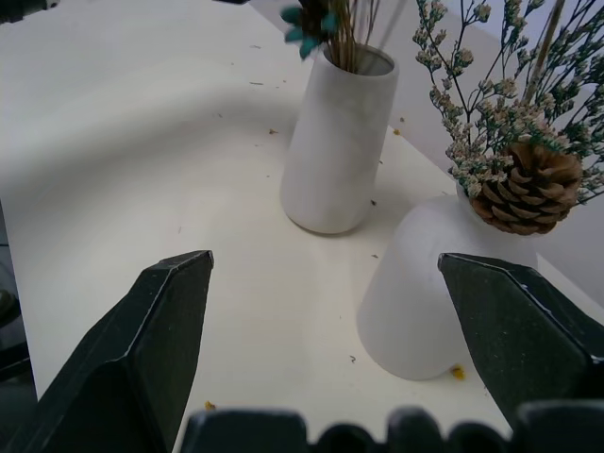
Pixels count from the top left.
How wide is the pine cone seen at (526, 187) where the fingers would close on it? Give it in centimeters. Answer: 3.6
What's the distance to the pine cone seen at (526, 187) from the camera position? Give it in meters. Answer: 0.143
